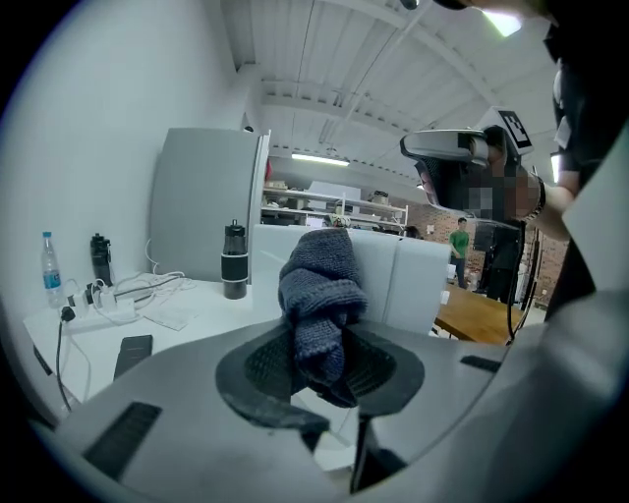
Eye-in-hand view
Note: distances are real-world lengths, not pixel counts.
Q1. Any idea how far pixel (372, 221) is from pixel (273, 212)? Say it as you would aloud.
A1. Two hundred fifty-eight centimetres.

Q2. Let me know the depth of pixel (314, 143). Say it as you would aloud.
A2. Two hundred eighty-three centimetres.

Q3. Find a black flask and give the pixel.
A3. (233, 260)

Q4. Find the depth of the tall grey cabinet. Say it as you would aloud.
A4. Fifty-eight centimetres.

